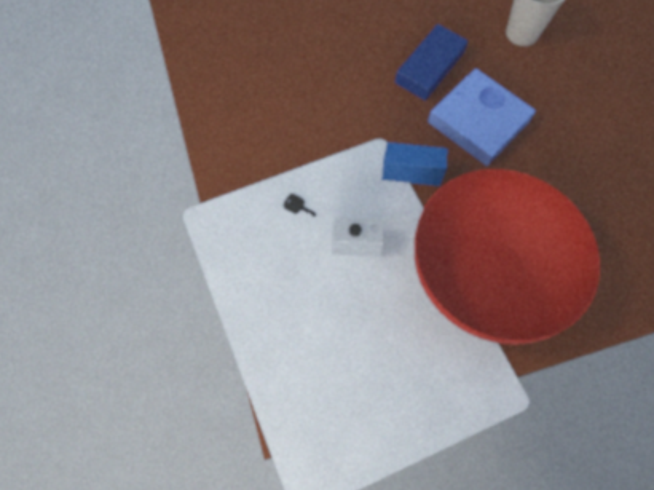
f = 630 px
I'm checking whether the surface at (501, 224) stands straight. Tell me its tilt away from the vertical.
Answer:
about 58°
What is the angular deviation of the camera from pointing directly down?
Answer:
about 22°
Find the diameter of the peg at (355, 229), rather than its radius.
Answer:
about 0.6 inches
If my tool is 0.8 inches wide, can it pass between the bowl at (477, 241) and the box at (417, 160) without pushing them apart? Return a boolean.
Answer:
true
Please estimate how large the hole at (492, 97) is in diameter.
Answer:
about 1.5 inches
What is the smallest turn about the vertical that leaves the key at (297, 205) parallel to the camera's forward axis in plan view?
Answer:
about 64°
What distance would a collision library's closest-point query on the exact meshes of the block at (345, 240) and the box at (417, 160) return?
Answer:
about 3.0 inches
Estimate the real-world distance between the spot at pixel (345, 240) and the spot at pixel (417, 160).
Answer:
about 5.6 inches
